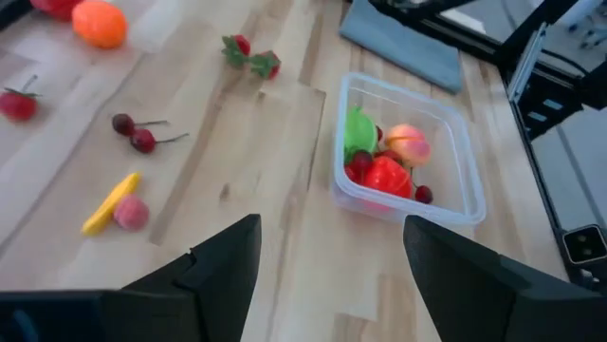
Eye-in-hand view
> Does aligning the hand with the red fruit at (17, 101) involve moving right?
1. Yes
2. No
2
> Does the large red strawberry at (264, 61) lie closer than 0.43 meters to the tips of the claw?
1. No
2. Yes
2
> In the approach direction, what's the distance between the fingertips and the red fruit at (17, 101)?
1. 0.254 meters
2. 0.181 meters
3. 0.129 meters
2
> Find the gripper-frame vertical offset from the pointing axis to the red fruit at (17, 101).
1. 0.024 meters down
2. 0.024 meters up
2
